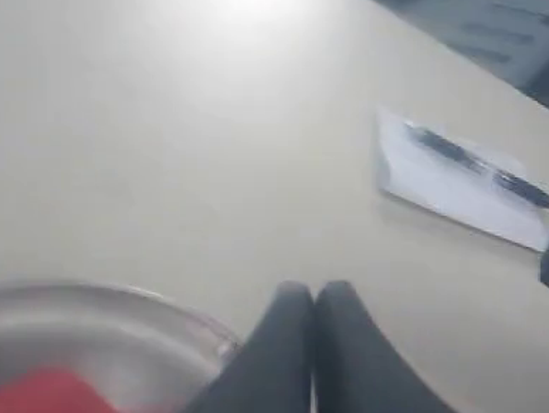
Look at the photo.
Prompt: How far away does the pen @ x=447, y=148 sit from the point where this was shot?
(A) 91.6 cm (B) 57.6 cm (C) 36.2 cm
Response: (B)

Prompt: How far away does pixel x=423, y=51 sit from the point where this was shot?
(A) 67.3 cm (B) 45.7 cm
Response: (A)

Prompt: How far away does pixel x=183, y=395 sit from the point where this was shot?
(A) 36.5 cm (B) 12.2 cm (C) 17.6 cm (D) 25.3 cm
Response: (A)

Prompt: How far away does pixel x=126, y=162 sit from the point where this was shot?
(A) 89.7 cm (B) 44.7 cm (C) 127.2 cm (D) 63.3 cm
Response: (B)

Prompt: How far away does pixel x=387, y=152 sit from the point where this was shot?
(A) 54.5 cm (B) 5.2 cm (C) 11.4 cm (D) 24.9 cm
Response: (A)

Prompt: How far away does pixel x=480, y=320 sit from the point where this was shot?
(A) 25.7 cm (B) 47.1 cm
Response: (B)

